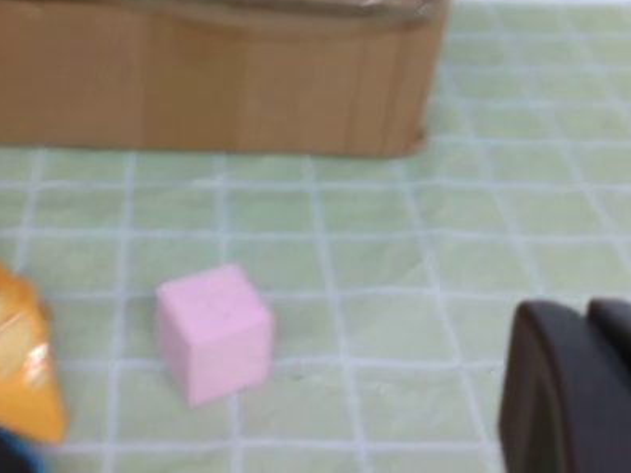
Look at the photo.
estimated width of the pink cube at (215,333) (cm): 4.7
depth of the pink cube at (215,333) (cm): 36.7
